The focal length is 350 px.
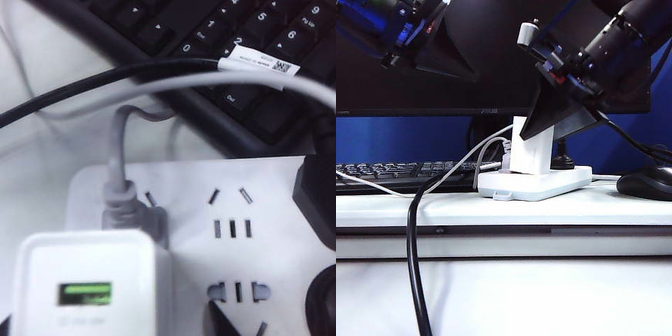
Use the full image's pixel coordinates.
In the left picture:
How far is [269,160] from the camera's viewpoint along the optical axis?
0.16m

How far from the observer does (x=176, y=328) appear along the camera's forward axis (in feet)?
0.45

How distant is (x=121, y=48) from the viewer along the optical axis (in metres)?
0.21

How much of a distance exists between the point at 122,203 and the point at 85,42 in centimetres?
15.9

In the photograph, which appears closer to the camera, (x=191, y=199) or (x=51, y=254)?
(x=51, y=254)

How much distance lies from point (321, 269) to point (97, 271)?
100 mm

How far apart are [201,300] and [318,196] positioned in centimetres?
6.1

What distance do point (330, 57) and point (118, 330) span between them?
0.17 metres

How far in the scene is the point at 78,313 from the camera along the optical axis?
0.248 feet

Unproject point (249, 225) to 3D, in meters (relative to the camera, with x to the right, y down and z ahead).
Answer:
(0.034, 0.024, 0.150)

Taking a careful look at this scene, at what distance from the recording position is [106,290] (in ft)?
0.25

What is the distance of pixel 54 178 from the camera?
0.646 feet

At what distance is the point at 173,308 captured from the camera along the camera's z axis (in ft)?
0.46

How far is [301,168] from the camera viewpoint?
0.477 feet

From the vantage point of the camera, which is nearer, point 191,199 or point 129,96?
point 191,199

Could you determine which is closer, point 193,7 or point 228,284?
point 228,284

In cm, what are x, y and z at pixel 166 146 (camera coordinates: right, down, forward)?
(-0.1, -1.2, 20.2)
